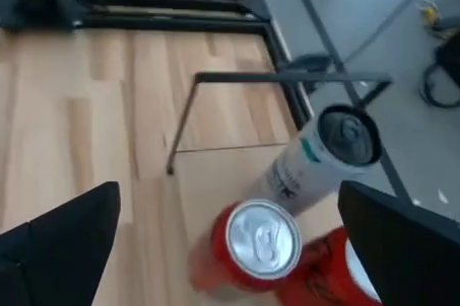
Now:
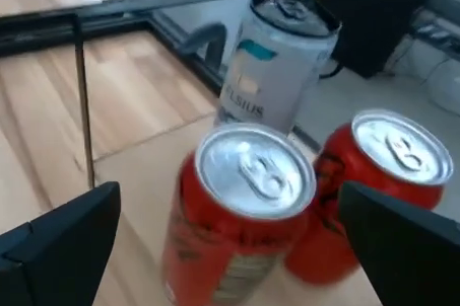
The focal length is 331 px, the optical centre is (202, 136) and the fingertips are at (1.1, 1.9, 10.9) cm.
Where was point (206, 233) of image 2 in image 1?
[216, 261]
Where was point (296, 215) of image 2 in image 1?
[272, 279]
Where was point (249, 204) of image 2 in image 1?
[247, 259]
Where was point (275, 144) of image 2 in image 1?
[286, 224]
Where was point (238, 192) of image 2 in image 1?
[245, 248]
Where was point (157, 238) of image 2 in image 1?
[196, 231]
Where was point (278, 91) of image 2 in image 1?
[313, 183]
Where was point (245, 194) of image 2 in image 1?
[248, 251]
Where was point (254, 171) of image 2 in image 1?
[261, 239]
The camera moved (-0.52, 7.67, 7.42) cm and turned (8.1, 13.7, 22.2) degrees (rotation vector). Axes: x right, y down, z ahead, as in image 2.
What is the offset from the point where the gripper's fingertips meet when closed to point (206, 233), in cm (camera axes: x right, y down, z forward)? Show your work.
Same point in image 1: (216, 261)
Lens distortion: small
Corrected for the turn = (216, 261) rotated by (-8.1, -13.7, -22.2) degrees = (196, 317)
Disparity in y = 317 - 233 = 84 px
Pixels from centre = 317 - 136 = 181 px
Depth = (focal length · move down - pixels from centre · move ahead) / disparity = (331 · 7.67 - 181 · 7.42) / 84 = (2538.77 - 1343.02) / 84 = 1195.75 / 84 = 14.2 cm
Right of the camera = (x - centre x) · depth / focal length = (206 - 202) · 14.2 / 331 = 0.2 cm
Down from the camera = (y - centre y) · depth / focal length = (233 - 136) · 14.2 / 331 = 4.2 cm
Offset = (right, down, depth) - fingertips = (0.2, 4.2, 14.2) - (1.1, 1.9, 10.9) = (-0.9, 2.3, 3.3) cm
Between the fingers? no
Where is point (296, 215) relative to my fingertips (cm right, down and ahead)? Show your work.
Same point in image 1: (272, 279)
Lens distortion: small
Corrected for the turn = (272, 279) rotated by (-8.1, -13.7, -22.2) degrees = (254, 306)
Disparity in y = 306 - 215 = 91 px
Pixels from centre = 306 - 136 = 170 px
Depth = (focal length · move down - pixels from centre · move ahead) / disparity = (331 · 7.67 - 170 · 7.42) / 91 = (2538.77 - 1261.4) / 91 = 1277.37 / 91 = 14.0 cm
Right of the camera = (x - centre x) · depth / focal length = (296 - 202) · 14.0 / 331 = 4.0 cm
Down from the camera = (y - centre y) · depth / focal length = (215 - 136) · 14.0 / 331 = 3.3 cm
Offset = (right, down, depth) - fingertips = (4.0, 3.3, 14.0) - (1.1, 1.9, 10.9) = (2.9, 1.4, 3.1) cm
Between the fingers? no
